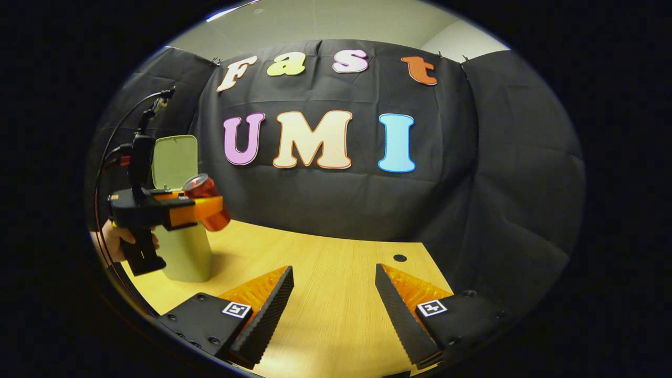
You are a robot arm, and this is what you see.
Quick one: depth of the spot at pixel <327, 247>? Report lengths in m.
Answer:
0.628 metres
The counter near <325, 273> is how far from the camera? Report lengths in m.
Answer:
0.468 metres
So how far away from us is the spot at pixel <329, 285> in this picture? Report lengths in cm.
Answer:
41.0 centimetres
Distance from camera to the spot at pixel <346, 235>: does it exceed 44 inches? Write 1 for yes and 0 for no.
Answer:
0
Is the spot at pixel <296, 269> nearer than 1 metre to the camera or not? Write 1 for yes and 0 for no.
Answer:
1
